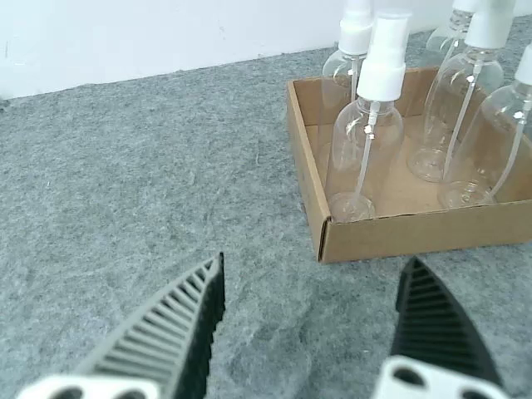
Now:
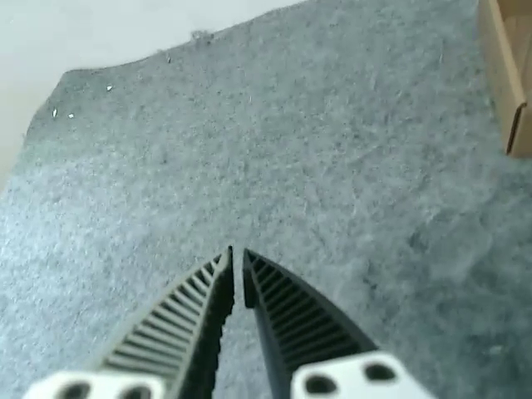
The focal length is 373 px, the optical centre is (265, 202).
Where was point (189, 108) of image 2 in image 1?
out of view
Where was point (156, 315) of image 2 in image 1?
on the gripper
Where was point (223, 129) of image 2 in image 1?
[5, 220]
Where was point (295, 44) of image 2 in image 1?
[110, 125]
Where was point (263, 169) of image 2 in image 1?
[55, 278]
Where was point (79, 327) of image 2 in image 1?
out of view
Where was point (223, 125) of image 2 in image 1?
[5, 216]
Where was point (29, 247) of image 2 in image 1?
out of view
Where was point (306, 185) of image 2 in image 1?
[110, 299]
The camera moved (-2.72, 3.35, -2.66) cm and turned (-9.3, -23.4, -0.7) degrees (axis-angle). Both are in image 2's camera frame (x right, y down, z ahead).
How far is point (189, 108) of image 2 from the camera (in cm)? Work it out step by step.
Same point in image 1: out of view, so can't triangulate
Estimated depth ≈ 40.8 cm
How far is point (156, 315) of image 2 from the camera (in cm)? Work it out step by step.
Same point in image 1: it moves with the camera, so can't triangulate
Estimated depth ≈ 9.7 cm
